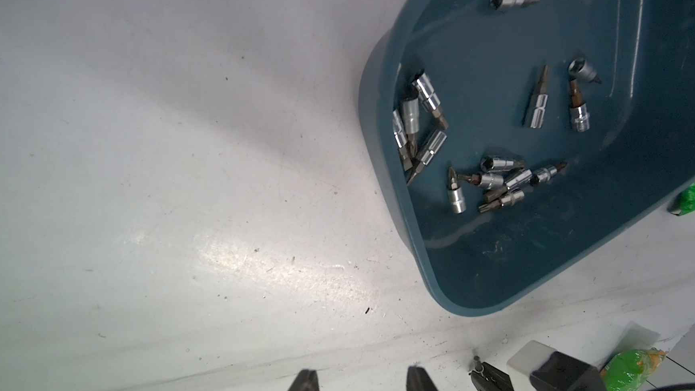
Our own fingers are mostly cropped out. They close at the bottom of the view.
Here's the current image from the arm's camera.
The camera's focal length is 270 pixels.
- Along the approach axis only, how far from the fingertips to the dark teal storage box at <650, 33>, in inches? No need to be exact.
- ~7 in
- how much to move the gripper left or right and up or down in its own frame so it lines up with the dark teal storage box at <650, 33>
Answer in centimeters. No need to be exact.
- 22 cm to the right, 12 cm up
